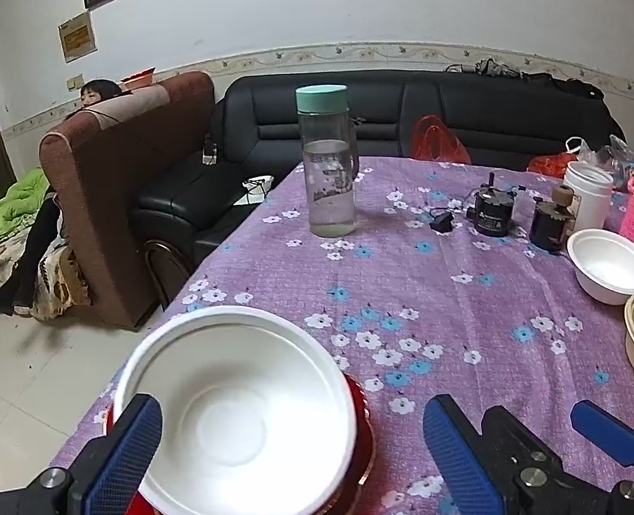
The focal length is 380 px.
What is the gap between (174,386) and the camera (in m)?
0.238

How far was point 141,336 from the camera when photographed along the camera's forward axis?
4.846 feet

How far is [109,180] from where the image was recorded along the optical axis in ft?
4.002

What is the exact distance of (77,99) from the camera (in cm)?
201.3

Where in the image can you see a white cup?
(586,195)

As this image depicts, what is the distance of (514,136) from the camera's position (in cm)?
136.9

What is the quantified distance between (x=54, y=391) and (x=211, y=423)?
1475mm

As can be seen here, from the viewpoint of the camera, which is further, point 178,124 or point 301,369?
point 178,124

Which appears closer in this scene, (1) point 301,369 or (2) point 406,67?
(1) point 301,369

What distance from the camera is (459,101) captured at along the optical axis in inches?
54.91

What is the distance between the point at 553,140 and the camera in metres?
1.319

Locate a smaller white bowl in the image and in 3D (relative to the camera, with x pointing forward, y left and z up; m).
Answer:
[611, 265], at (0.402, -0.403, 0.001)

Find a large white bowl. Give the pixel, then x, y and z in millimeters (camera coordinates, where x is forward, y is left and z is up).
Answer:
(239, 422), at (253, 56, -120)

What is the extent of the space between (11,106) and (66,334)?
2122mm

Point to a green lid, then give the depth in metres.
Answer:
[323, 100], 0.440 metres

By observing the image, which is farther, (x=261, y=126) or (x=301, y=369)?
(x=261, y=126)

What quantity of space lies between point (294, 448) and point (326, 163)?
0.355m

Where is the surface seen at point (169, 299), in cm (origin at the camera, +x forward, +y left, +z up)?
(154.3, 63.6, -17.5)

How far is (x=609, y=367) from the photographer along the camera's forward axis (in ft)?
0.976

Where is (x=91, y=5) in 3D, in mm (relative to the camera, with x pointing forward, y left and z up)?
(1612, 1312, 1589)

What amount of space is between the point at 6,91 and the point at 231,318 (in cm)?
331.4
